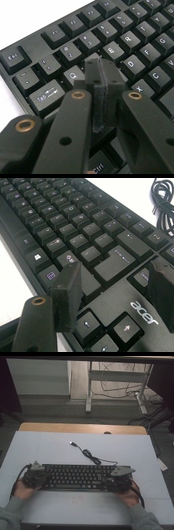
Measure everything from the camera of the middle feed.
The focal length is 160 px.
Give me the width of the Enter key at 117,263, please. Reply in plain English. About 20 millimetres, judging by the image.
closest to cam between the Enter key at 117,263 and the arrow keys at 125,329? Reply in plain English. the arrow keys
